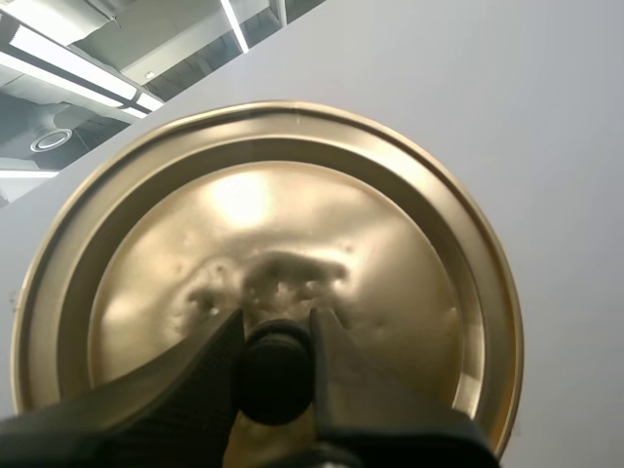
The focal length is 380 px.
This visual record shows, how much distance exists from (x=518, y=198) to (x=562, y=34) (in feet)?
0.572

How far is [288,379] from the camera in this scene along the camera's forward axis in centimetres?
11.2

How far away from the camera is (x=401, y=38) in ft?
1.212

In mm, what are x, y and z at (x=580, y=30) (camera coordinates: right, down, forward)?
(249, -193, 357)

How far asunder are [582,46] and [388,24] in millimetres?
183

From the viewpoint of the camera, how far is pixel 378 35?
1.216 feet

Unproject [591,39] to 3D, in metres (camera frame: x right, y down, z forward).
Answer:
(0.256, -0.182, 0.353)

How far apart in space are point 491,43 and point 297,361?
37.9 centimetres

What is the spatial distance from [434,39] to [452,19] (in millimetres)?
27

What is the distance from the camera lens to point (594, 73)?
345mm

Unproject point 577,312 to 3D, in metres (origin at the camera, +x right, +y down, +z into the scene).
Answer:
(0.207, 0.064, 0.300)

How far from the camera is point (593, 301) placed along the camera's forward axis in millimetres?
300

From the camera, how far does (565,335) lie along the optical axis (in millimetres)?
297

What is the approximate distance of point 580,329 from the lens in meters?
0.297

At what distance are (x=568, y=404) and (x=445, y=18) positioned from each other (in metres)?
0.360

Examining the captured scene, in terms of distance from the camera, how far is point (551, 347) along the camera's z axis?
0.296 metres

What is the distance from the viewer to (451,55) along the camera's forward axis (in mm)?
365
